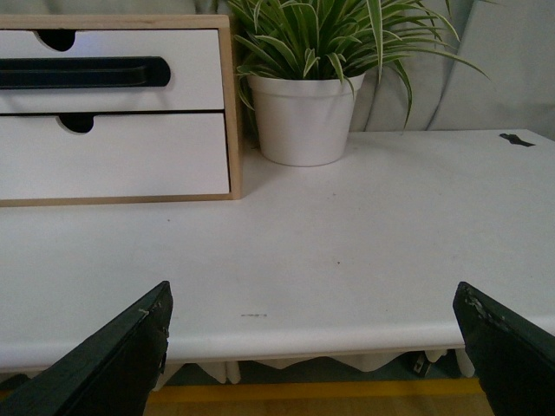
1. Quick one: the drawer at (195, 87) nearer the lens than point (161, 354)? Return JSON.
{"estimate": false}
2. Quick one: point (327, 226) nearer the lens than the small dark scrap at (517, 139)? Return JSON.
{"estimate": true}
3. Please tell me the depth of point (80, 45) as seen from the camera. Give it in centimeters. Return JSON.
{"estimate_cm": 33.6}
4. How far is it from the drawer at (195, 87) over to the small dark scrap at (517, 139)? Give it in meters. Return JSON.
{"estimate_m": 0.598}
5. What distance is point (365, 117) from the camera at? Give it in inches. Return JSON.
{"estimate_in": 25.7}
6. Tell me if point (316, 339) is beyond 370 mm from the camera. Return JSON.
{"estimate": false}
